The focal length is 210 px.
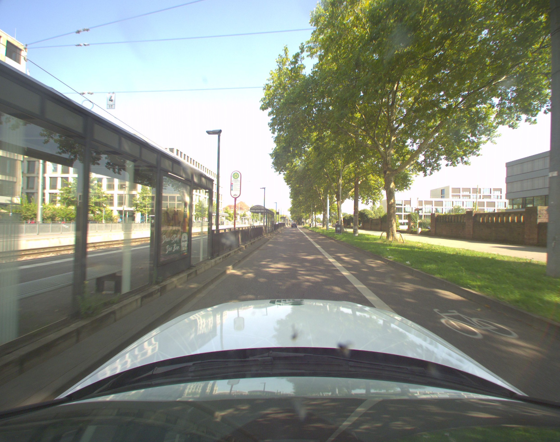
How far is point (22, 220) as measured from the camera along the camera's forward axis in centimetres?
2782

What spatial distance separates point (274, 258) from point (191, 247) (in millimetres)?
4343

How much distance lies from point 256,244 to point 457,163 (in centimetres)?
1861

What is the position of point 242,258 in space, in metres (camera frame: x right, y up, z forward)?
(-1.67, -1.54, 8.49)

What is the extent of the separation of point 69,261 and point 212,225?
12.6 feet

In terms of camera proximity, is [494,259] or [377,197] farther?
[377,197]

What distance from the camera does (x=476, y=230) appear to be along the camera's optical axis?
699 inches

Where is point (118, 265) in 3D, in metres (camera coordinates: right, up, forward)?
(-4.34, -1.18, 5.51)

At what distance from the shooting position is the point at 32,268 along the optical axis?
4.92 m

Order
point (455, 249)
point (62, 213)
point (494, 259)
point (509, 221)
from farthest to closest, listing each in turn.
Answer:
1. point (62, 213)
2. point (509, 221)
3. point (455, 249)
4. point (494, 259)

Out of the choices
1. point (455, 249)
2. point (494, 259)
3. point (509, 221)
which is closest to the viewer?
point (494, 259)

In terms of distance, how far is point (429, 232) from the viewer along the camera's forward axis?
936 inches

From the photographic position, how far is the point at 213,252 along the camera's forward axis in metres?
6.89

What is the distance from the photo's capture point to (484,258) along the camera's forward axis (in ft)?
27.4

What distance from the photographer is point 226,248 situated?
8.32 m

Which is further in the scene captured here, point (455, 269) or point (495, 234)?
point (495, 234)

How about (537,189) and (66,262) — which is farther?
(537,189)

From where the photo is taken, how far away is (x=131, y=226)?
23.0 metres

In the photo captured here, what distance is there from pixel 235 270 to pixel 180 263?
2273 millimetres

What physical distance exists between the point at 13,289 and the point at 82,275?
95.6 inches

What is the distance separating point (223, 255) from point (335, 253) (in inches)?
217

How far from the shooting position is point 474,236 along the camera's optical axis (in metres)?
17.9

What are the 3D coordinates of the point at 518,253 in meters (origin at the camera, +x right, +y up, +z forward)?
(11.36, -1.64, 10.14)
